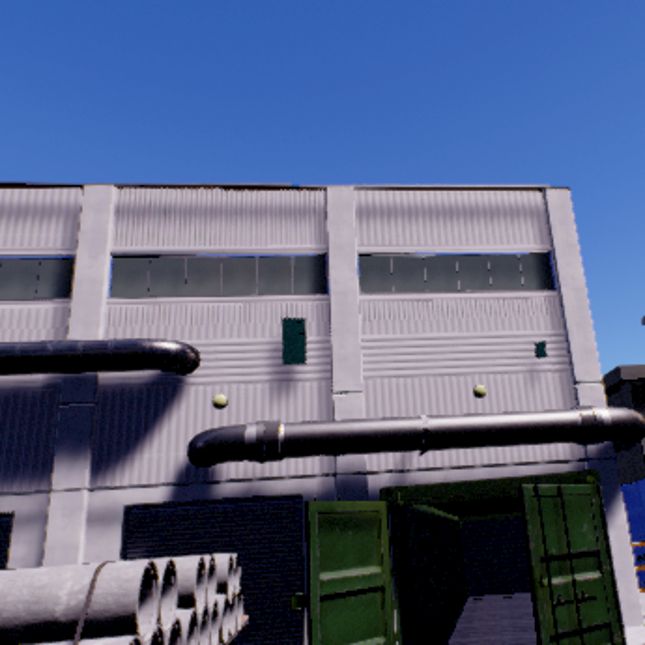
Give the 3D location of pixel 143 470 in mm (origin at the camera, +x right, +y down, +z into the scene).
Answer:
(-5129, 4388, 18412)

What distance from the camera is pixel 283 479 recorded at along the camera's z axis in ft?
59.6

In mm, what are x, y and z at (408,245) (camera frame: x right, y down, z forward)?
(3118, -2661, 20872)

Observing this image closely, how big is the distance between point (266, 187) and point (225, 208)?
1.58 metres

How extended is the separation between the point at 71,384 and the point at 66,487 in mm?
3030

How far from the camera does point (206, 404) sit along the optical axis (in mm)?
19056

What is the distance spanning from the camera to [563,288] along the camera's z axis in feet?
65.5

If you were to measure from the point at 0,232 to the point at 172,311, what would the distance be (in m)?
6.16

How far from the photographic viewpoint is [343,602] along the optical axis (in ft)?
15.9

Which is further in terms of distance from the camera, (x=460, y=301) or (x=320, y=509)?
(x=460, y=301)

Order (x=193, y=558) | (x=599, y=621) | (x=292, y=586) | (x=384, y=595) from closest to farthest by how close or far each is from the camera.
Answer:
(x=599, y=621), (x=384, y=595), (x=193, y=558), (x=292, y=586)

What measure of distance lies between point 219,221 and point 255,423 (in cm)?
750

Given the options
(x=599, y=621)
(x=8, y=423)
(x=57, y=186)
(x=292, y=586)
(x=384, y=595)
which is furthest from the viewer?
(x=57, y=186)

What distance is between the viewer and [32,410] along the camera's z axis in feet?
62.7

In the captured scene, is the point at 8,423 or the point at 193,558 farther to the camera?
the point at 8,423

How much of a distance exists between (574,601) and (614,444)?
16.6 meters

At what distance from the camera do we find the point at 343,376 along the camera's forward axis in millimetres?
19044

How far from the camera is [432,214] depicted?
69.9 ft

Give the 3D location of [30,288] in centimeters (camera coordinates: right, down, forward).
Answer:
(-904, -101, 2065)

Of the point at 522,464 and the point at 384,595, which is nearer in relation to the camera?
the point at 384,595

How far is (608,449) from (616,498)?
5.01 ft

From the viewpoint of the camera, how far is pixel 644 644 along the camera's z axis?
536 inches

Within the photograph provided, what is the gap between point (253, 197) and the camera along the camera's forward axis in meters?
21.6
